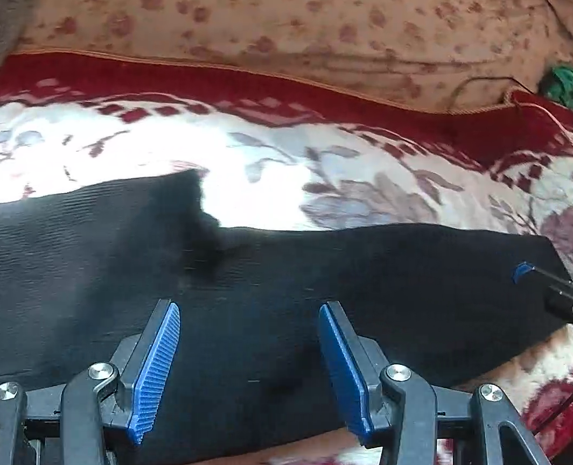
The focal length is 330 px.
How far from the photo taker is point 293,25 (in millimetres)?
370

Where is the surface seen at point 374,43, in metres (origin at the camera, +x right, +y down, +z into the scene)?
(0.132, -0.265, 0.404)

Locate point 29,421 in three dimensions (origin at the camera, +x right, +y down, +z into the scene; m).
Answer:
(-0.062, 0.048, 0.053)

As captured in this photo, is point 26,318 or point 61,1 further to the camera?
point 61,1

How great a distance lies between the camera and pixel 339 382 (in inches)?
3.58

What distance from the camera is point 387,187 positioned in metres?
0.290

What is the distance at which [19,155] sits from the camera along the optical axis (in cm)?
19.5

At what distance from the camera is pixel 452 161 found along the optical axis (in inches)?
15.87

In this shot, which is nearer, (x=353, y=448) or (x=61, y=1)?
(x=353, y=448)

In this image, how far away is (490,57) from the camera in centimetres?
45.3

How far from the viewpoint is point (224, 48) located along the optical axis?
1.202 feet

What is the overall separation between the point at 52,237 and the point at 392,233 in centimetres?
21.1

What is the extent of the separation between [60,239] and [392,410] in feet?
0.545

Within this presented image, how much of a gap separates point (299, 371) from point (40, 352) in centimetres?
12.6

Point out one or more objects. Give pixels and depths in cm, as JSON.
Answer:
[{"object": "black pants", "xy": [36, 310], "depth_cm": 12.3}, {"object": "red-and-cream floral blanket", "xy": [144, 148], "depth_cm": 23.9}]

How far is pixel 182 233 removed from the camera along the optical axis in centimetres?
16.9

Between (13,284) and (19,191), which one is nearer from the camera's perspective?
(13,284)

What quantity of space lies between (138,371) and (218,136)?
239 mm
